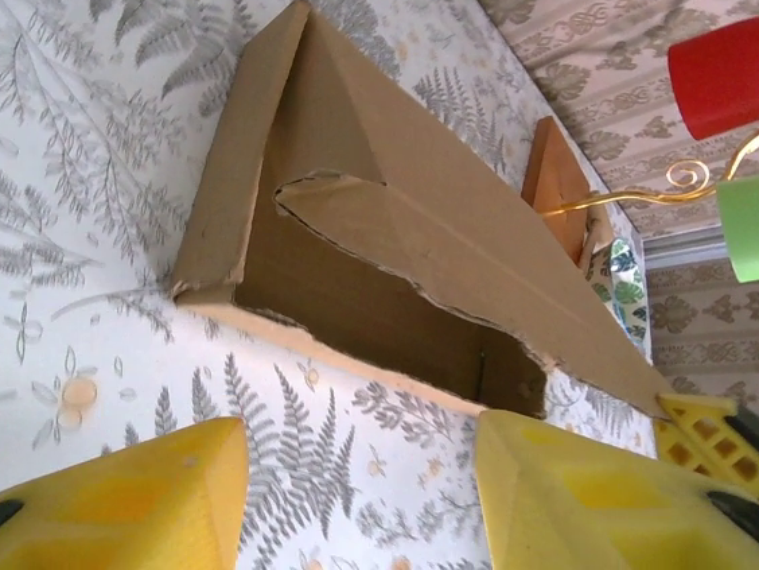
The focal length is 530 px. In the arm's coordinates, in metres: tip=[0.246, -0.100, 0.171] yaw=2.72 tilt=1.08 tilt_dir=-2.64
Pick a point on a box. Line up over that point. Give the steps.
Box: at (376, 247)
Going straight down, the gripper lands at: (46, 435)
Error right in the picture: about 0.043 m
Error up in the picture: about 0.055 m
Picture right, in the arm's axes = (cos(yaw), sin(yaw)) = (cos(2.72), sin(2.72)) = (-0.912, 0.409)
Picture up, in the arm's axes = (-sin(yaw), cos(yaw)) = (-0.409, -0.912)
Move = error right * picture right + error up * picture up = 0.043 * (-0.912, 0.409) + 0.055 * (-0.409, -0.912) = (-0.062, -0.033) m
New position = tip + move = (0.246, -0.100) + (-0.062, -0.033) = (0.184, -0.133) m
Distance to move = sqrt((-0.062)^2 + (-0.033)^2) = 0.070 m
Lined up already (within 0.02 m)? 0.070 >= 0.02, so no
